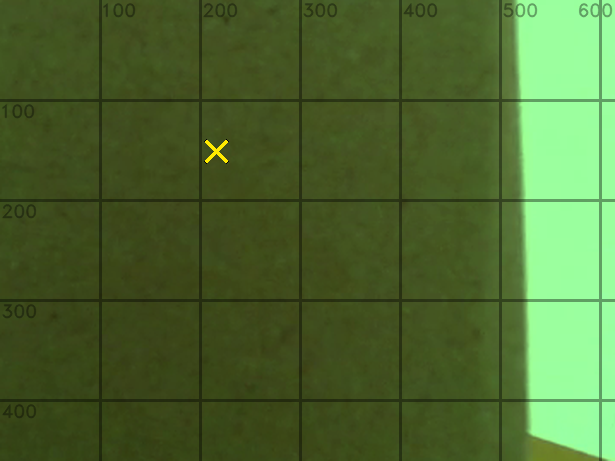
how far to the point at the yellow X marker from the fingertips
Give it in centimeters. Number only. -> 6.0
